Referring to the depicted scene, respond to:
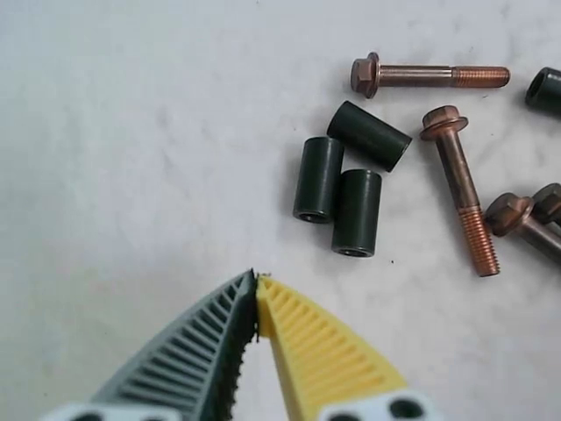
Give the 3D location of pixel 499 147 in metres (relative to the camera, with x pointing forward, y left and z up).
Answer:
(0.189, -0.103, 0.031)

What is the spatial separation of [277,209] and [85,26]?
169 mm

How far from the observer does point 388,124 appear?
18.6 cm

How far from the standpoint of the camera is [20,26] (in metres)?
0.25

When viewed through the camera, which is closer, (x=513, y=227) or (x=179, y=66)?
(x=513, y=227)

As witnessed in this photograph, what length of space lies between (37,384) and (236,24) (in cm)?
21.0

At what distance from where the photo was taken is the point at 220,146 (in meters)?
0.20

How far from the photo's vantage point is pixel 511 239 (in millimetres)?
178

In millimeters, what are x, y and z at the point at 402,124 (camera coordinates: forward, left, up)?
(199, -61, 45)

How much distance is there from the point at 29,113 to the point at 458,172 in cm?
23.2

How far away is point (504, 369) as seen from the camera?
16.6 cm

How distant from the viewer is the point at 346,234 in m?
0.18

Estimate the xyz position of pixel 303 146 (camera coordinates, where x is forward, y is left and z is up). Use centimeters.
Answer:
(19.9, -1.1, 3.3)

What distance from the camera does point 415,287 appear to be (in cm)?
17.8

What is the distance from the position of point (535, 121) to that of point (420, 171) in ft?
0.20

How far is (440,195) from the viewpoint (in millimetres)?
190

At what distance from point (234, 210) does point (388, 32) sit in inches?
4.98

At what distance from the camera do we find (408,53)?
0.684 feet

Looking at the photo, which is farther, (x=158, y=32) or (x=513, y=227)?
(x=158, y=32)

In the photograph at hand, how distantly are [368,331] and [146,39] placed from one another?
20.0 centimetres
